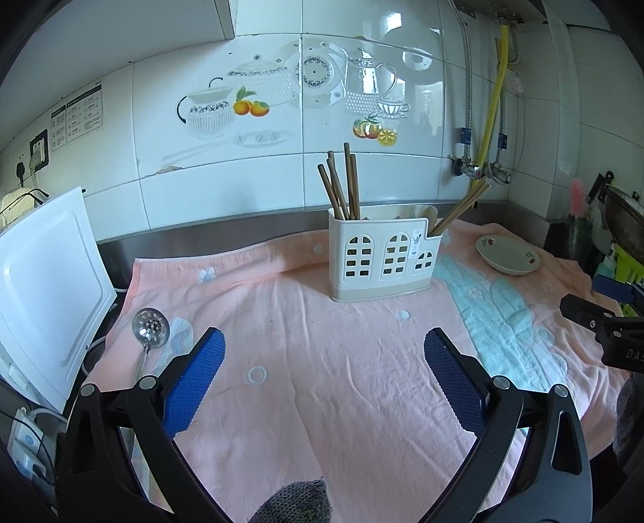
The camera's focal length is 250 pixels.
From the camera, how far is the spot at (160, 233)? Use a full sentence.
The distance between the camera and the spot at (160, 233) comes out to 0.410 metres.
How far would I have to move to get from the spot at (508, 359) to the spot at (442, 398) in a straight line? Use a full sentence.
distance from the spot at (508, 359) to the spot at (442, 398) is roughly 0.137 metres
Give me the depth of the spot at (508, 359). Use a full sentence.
From the lens, the spot at (508, 359) is about 0.272 metres away.
